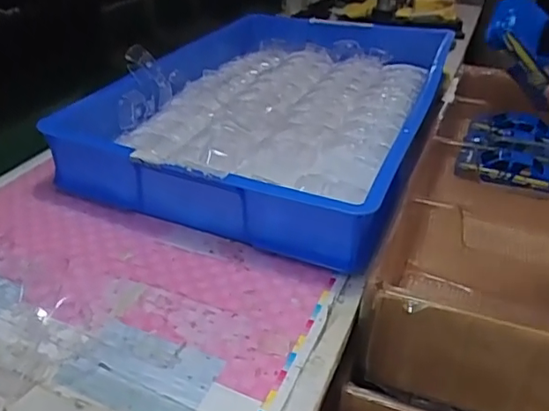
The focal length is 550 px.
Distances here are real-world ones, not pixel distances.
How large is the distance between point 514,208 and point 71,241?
21.17 inches

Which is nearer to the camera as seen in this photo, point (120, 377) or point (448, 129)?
point (120, 377)

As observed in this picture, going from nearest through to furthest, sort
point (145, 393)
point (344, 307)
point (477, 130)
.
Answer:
point (145, 393) < point (344, 307) < point (477, 130)

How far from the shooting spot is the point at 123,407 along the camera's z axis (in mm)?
379

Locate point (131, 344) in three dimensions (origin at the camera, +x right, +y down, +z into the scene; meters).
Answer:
(-0.112, 0.109, 0.426)

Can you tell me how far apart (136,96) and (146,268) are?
272 millimetres

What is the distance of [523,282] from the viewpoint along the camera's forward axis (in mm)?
557

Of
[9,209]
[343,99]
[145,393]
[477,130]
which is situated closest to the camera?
[145,393]

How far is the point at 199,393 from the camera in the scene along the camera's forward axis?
0.389m

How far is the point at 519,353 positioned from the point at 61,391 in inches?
13.33

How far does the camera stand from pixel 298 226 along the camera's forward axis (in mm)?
493

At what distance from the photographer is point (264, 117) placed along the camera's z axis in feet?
2.198

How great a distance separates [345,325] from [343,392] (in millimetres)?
66

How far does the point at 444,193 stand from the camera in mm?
724

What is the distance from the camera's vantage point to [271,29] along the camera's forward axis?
0.951 m

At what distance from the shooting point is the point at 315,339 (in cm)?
44.0

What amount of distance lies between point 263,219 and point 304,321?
10.4cm

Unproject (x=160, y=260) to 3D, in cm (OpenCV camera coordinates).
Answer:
(-10.8, 5.2, 51.6)

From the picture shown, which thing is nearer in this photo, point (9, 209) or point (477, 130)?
point (9, 209)

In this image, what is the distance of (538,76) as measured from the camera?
1.424 feet

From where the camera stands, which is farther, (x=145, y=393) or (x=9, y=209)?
(x=9, y=209)

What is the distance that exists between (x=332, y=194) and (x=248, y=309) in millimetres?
161

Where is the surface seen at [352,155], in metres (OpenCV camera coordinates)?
(0.088, -0.057, 0.623)
